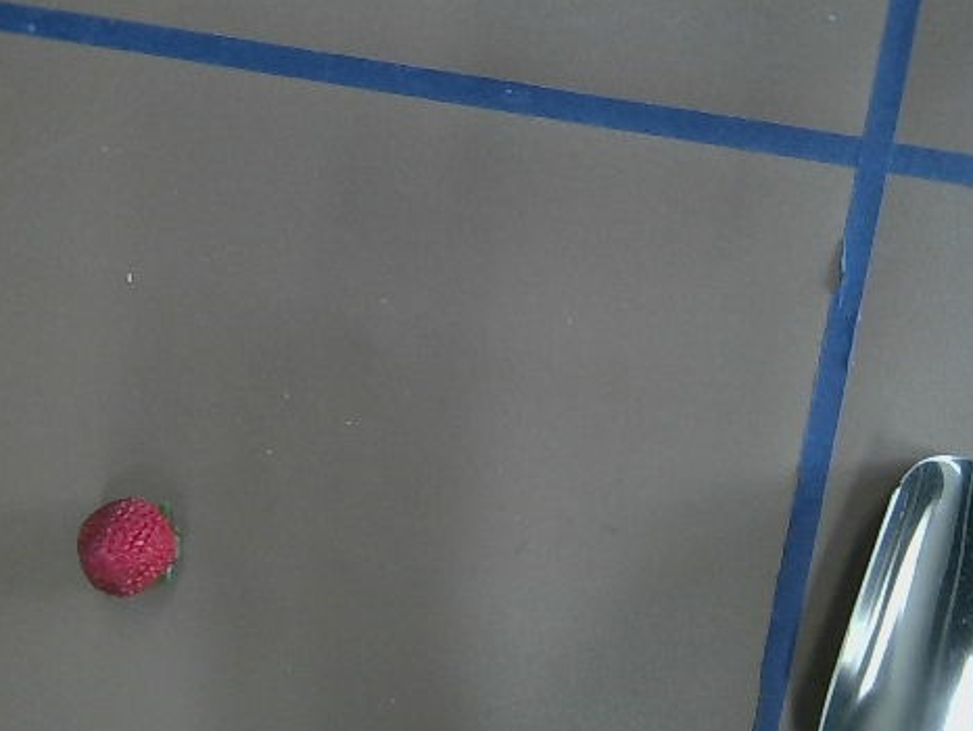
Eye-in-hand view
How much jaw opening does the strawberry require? 1.2 in
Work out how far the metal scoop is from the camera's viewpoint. 12.2 in
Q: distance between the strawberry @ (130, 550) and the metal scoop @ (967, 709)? 10.8 in
